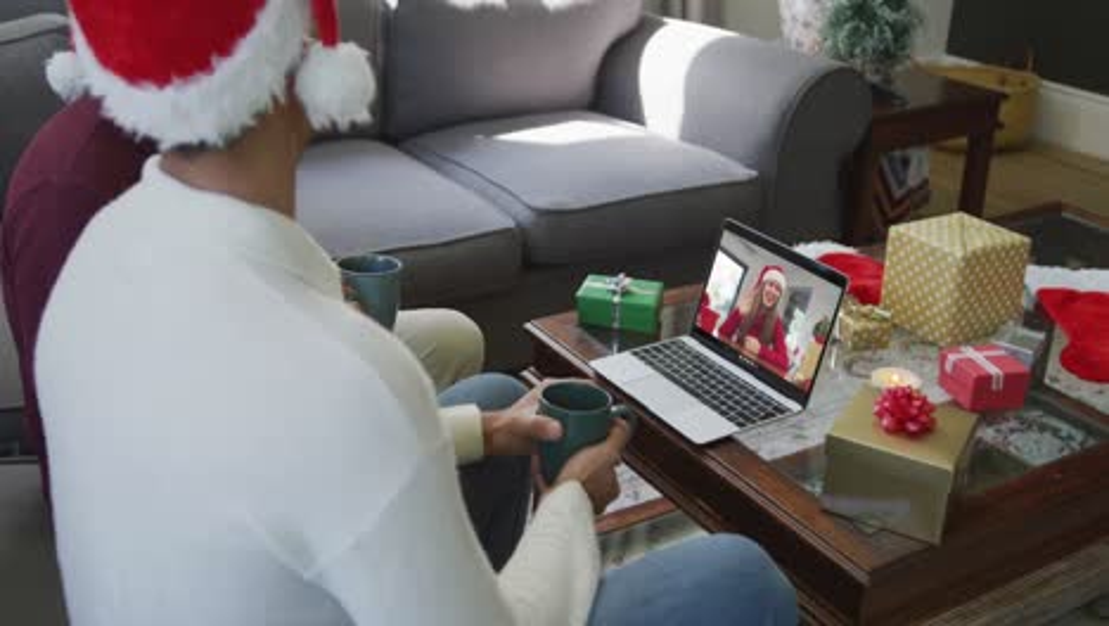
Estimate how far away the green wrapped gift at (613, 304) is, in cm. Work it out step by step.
Edge pixels: (574, 295), (661, 308)
Physical span ≈ 12.9 cm
Span in pixels = √((661 - 574)² + (308 - 295)²) = 88 px
Focal length ≈ 1160 px
Depth = focal length × physical span / span in pixels = 1160 × 12.9 / 88 = 170.0 cm
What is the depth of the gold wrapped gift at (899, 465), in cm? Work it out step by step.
Edge pixels: (825, 438), (959, 479)
Physical span ≈ 15.1 cm
Span in pixels = √((959 - 825)² + (479 - 438)²) = 140 px
Depth = focal length × physical span / span in pixels = 1160 × 15.1 / 140 = 125.1 cm
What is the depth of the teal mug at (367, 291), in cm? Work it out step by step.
Edge pixels: (387, 254), (387, 329)
Physical span ≈ 9.5 cm
Span in pixels = 329 - 254 = 75 px
Depth = focal length × physical span / span in pixels = 1160 × 9.5 / 75 = 146.9 cm
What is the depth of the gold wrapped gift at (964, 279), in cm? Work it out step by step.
Edge pixels: (883, 279), (1025, 279)
Physical span ≈ 20.2 cm
Span in pixels = 1025 - 883 = 142 px
Depth = focal length × physical span / span in pixels = 1160 × 20.2 / 142 = 165.0 cm
